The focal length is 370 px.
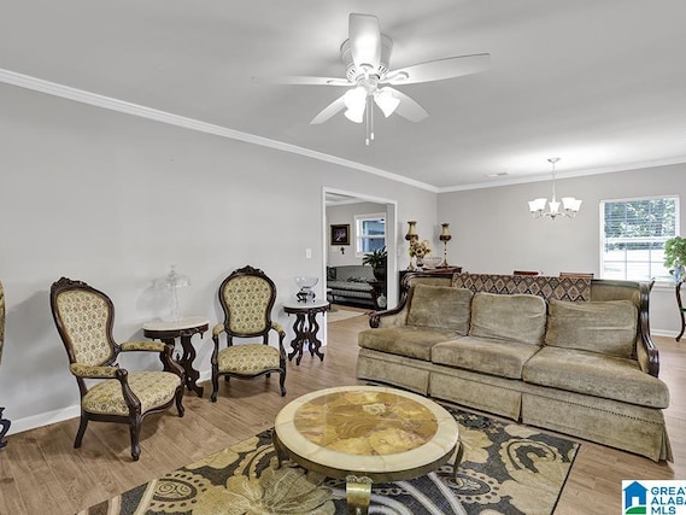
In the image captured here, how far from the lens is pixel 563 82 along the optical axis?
2987 millimetres

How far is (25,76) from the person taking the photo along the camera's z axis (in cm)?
265

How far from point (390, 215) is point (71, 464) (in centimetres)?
557

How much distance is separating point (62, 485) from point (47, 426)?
0.94 meters

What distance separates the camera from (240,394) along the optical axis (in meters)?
3.44

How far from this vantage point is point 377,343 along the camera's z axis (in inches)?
147

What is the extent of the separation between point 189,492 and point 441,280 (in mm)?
3129

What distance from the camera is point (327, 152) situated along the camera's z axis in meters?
4.99

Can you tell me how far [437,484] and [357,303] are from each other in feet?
21.4

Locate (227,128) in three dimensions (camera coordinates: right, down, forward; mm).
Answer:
(-1233, -1367, 3915)

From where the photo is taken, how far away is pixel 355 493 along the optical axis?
1.60 meters

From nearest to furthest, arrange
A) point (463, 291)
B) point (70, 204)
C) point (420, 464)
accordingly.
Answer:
point (420, 464)
point (70, 204)
point (463, 291)

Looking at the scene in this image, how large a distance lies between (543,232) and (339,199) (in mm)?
4529

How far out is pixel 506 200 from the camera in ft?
23.5

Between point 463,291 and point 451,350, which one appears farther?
point 463,291

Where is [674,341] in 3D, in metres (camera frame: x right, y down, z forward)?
(4.53, 1.16, 5.33)

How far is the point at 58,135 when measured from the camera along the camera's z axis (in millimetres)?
2870

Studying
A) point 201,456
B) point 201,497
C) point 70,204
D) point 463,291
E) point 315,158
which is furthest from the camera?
point 315,158

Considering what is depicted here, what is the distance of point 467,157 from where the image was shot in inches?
211

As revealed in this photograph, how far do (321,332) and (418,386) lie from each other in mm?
1959

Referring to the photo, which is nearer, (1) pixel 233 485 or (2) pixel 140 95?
(1) pixel 233 485

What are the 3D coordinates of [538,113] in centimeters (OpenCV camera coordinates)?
(187, -138, 369)

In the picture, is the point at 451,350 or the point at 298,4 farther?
the point at 451,350
